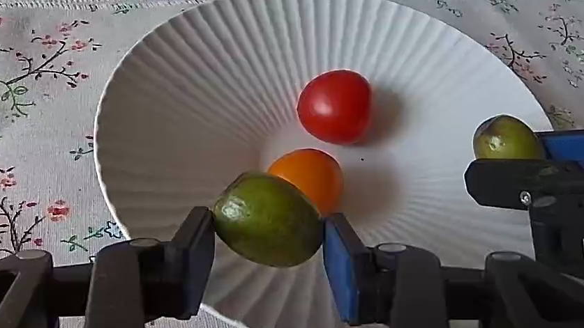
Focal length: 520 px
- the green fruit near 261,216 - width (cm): 3.1
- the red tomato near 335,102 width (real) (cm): 3.6
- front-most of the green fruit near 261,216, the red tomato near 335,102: green fruit
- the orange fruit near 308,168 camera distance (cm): 21.1
